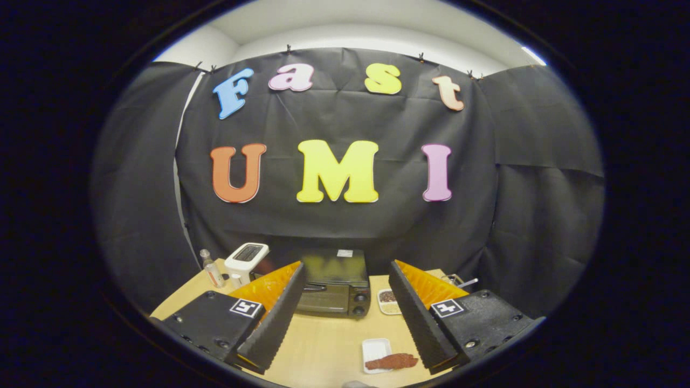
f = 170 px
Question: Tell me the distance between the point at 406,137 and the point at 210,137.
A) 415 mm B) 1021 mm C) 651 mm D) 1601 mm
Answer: B)

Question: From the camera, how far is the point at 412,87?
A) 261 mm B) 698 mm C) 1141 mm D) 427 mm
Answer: B)

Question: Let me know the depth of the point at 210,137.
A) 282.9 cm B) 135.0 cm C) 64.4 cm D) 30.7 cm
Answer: C)

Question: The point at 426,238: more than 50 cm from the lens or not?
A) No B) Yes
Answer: B)

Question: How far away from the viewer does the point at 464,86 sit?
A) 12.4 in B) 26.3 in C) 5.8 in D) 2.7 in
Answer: B)

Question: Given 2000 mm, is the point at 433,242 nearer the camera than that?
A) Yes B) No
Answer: A)

